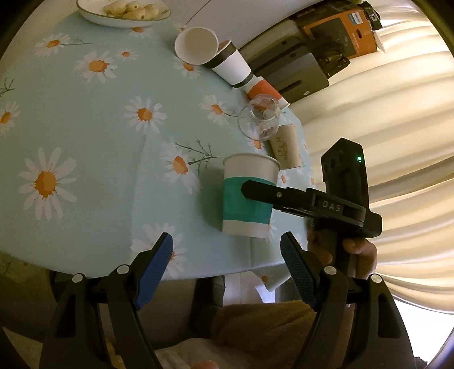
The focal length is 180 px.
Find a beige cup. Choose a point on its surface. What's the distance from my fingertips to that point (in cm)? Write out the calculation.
Where the fingertips would meet: at (227, 236), depth ≈ 13.1 cm
Beige cup: at (287, 148), depth ≈ 32.9 cm
Ahead = object depth - fingertip depth = 32.9 - 13.1 = 19.8 cm
Right of the fingertips ≈ 11.8 cm
Down from the fingertips ≈ -11.9 cm
Total distance = √(ahead² + right² + down²) = √(19.8² + 11.8² + (-11.9)²) = 25.9 cm
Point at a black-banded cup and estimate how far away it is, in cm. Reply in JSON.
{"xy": [233, 67], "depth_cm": 26.9}
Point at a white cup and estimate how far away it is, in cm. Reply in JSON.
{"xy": [196, 45], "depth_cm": 22.1}
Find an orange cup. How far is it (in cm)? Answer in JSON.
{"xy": [263, 90], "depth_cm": 32.6}
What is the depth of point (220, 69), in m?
0.272
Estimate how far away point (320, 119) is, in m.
1.020
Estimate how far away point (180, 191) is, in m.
0.191
